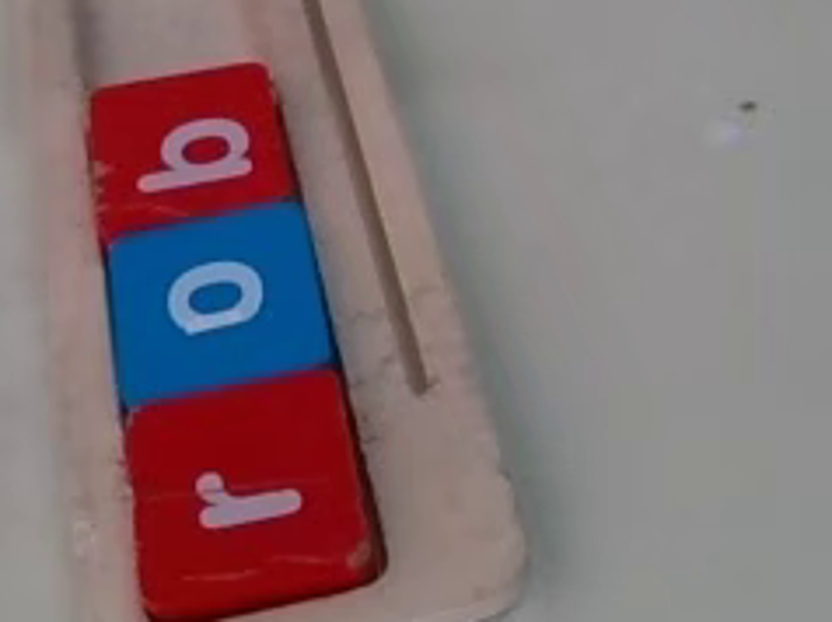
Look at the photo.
### Grasp planning: width of the red block at pixel (253, 515) in centimeters? No need to be exact.
3

